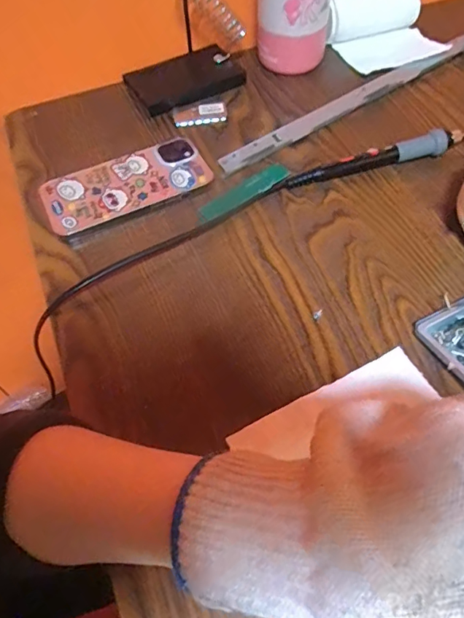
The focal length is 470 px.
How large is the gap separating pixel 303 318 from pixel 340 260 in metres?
0.062

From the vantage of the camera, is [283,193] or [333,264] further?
[283,193]

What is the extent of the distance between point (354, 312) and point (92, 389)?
0.624ft

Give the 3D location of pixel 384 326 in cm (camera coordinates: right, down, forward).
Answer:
(10.8, 1.3, 33.2)

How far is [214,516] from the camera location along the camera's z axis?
15.7 centimetres

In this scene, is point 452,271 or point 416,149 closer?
point 452,271

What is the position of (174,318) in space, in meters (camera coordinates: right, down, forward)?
(-0.042, 0.007, 0.345)

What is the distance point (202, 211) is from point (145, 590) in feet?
0.894

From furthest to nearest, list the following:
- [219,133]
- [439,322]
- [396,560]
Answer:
1. [219,133]
2. [439,322]
3. [396,560]

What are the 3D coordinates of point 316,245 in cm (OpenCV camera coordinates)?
(6.7, -5.1, 37.3)

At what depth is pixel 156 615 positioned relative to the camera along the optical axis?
0.246 meters

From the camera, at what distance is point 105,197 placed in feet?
1.301

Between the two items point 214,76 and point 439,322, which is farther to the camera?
point 214,76

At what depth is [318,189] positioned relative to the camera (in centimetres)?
40.5

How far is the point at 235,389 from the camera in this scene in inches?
12.52

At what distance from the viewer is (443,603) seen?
0.118 m

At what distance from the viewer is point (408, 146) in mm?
406

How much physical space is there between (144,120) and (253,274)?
0.715ft

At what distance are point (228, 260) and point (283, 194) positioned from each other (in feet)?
0.274

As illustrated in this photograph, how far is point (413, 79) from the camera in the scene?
18.73 inches

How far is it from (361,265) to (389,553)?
268 millimetres

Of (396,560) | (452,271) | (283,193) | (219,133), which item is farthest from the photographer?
(219,133)

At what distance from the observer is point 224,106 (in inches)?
18.23
